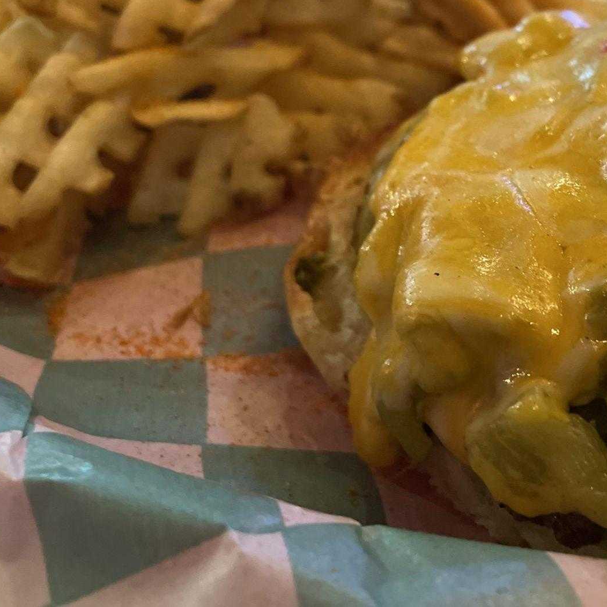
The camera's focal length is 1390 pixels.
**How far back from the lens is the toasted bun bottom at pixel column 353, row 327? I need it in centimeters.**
Around 20 centimeters.

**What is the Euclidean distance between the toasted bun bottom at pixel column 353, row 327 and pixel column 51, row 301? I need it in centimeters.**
The distance is about 6 centimeters.

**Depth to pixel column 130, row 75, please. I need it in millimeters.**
About 218 millimeters from the camera.

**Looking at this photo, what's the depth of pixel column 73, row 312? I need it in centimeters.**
Roughly 22 centimeters from the viewpoint.

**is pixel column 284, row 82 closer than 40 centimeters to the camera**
yes

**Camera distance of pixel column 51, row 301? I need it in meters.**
The camera is 0.23 meters from pixel column 51, row 301.

